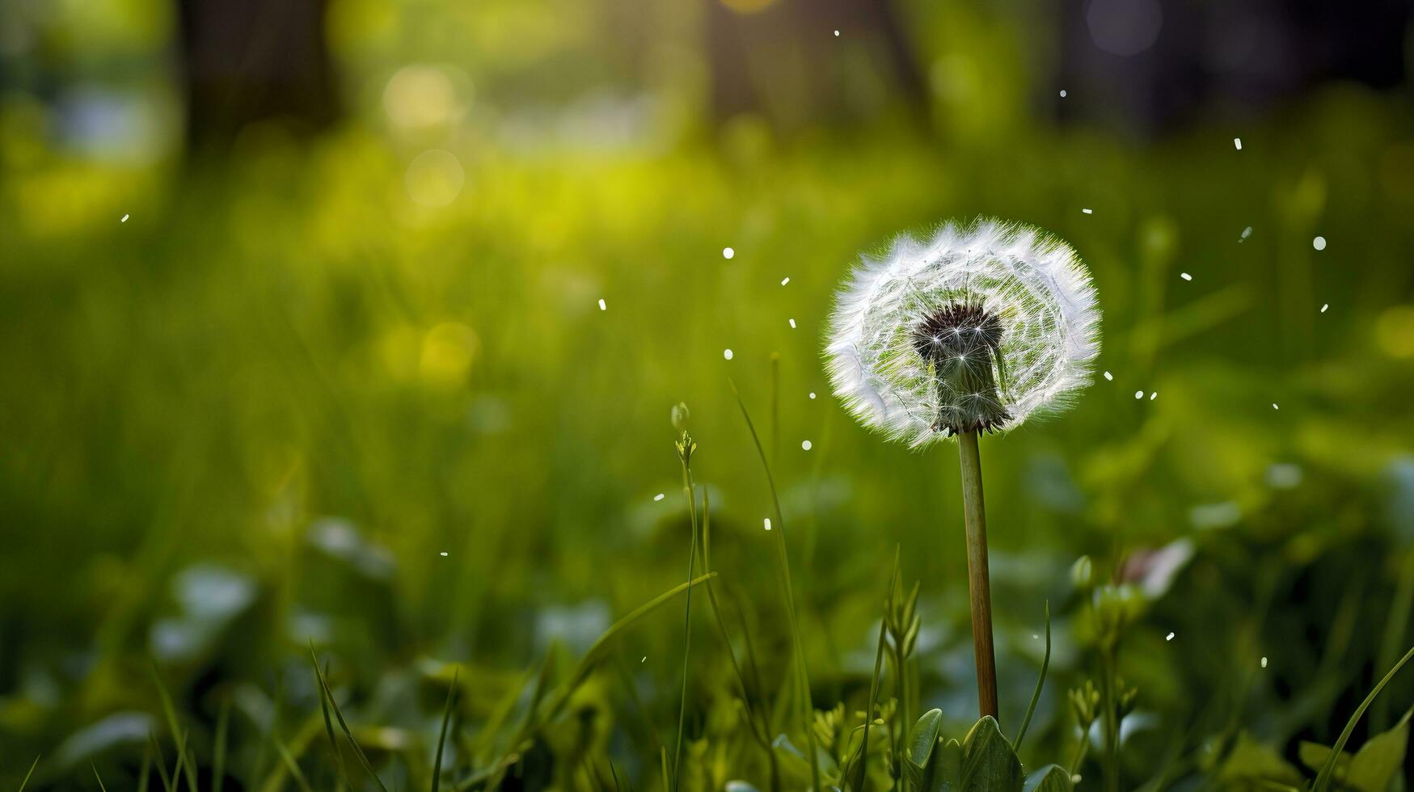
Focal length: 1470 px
What's the straight distance from the dandelion stem at column 977, row 570 over to the grass blade at column 1038, row 686?
Answer:
About 2.2 centimetres.
